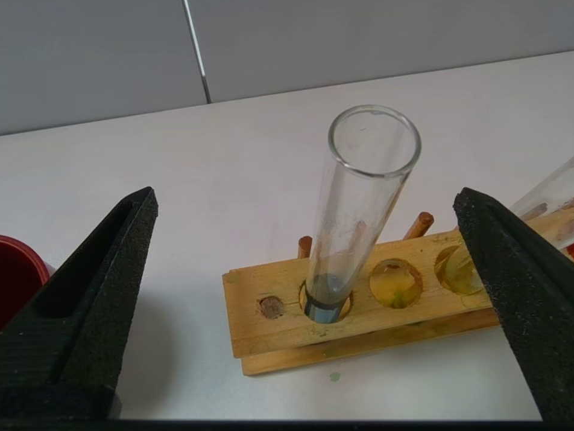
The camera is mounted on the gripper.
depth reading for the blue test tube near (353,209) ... 3.7 inches.
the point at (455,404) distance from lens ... 8.9 inches.
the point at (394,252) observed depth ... 7.0 inches.
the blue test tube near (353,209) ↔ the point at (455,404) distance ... 7.5 inches.
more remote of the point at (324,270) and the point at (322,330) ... The point at (322,330).
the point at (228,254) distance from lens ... 10.7 inches.
